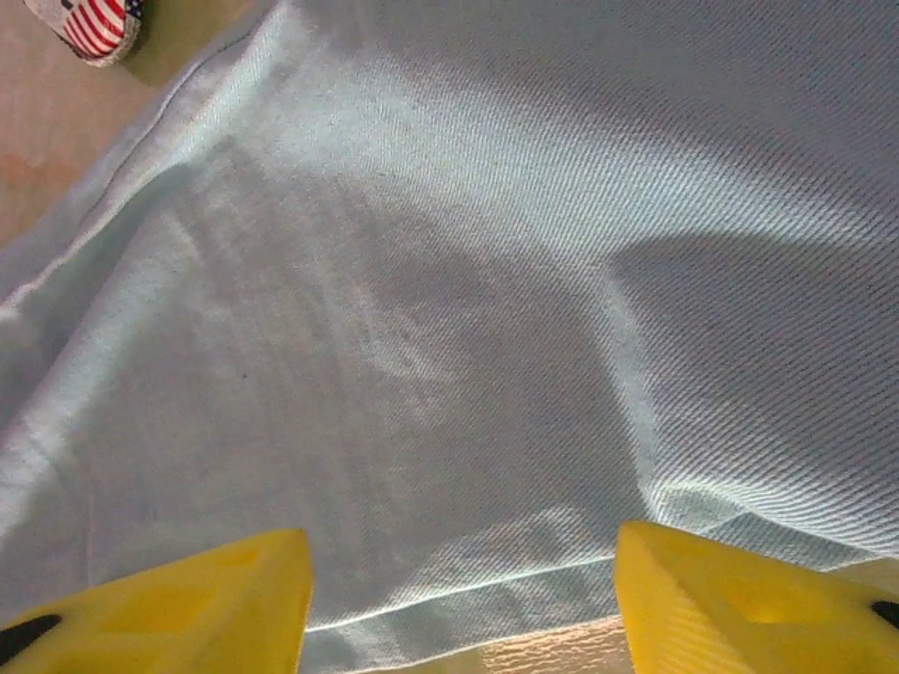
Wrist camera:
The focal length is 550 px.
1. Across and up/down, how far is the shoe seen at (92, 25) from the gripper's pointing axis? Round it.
Left 16 cm and up 10 cm.
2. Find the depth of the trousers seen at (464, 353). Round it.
About 18 cm.
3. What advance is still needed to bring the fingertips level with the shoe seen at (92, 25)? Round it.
About 20 cm.
